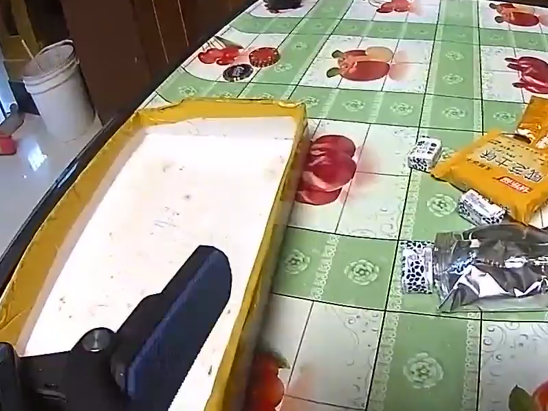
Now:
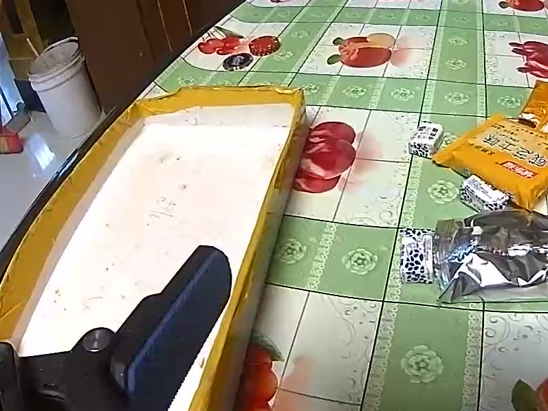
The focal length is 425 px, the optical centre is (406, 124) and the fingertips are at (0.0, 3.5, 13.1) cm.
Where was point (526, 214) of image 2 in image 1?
[522, 228]
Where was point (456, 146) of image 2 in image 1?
[454, 160]
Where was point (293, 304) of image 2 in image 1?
[297, 313]
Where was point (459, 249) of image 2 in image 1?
[458, 261]
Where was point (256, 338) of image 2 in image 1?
[263, 346]
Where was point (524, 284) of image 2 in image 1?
[520, 294]
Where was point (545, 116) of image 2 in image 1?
[540, 132]
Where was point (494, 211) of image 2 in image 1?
[491, 224]
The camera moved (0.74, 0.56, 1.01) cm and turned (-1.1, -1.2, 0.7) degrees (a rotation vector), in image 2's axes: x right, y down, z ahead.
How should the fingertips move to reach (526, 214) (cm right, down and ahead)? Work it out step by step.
Same point in image 1: (522, 228)
Lens distortion: small
Corrected for the turn = (522, 228) rotated by (1.1, 1.2, -0.7) degrees = (532, 219)
Disparity in x = 532 − 526 = 6 px, too small to triangulate
Estimated depth ≈ 26.5 cm
Right of the camera ≈ 7.8 cm
Down from the camera ≈ 5.9 cm
Offset = (right, down, depth) − fingertips = (7.8, 5.9, 26.5) − (0.0, 3.5, 13.1) = (7.8, 2.4, 13.4) cm
Between the fingers? no
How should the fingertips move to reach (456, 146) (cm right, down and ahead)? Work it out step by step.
Same point in image 1: (454, 160)
Lens distortion: small
Corrected for the turn = (454, 160) rotated by (1.1, 1.2, -0.7) degrees = (463, 151)
Disparity in x = 463 − 456 = 7 px, too small to triangulate
Estimated depth ≈ 34.1 cm
Right of the camera = (x − centre x) × depth ÷ focal length = (456 − 406) × 34.1 ÷ 425 = 4.0 cm
Down from the camera = (y − centre y) × depth ÷ focal length = (146 − 124) × 34.1 ÷ 425 = 1.8 cm
Offset = (right, down, depth) − fingertips = (4.0, 1.8, 34.1) − (0.0, 3.5, 13.1) = (4.0, -1.7, 21.0) cm
Between the fingers? no
